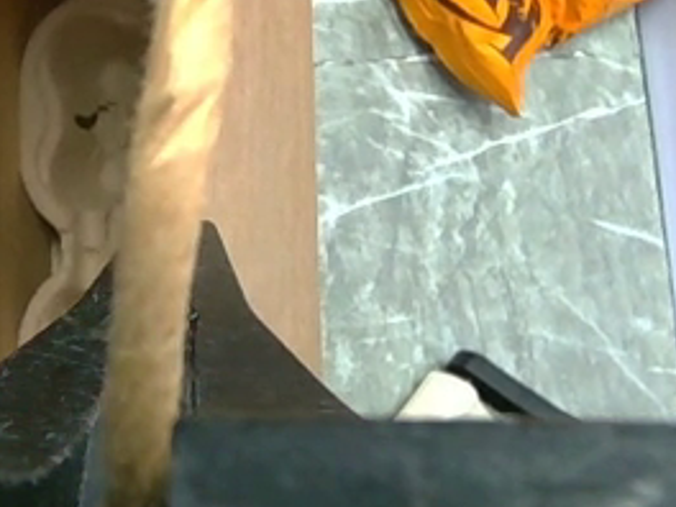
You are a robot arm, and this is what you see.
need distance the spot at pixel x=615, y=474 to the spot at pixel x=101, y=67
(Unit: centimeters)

37.8 centimeters

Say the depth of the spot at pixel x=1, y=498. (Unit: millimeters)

44 millimeters

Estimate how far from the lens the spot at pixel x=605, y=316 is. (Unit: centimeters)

64.1 centimeters

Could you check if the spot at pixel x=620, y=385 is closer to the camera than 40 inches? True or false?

true

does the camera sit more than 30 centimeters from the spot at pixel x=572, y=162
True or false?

true

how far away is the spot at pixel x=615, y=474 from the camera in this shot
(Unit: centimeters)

3.5 centimeters

